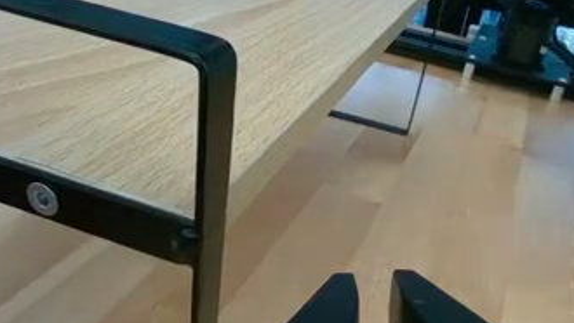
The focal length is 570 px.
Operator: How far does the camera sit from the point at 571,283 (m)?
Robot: Its depth is about 0.362 m.
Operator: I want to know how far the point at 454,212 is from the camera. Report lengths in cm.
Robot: That's 42.6 cm.
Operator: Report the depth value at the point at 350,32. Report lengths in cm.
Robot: Roughly 26.5 cm from the viewpoint.
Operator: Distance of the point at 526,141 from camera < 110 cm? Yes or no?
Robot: yes
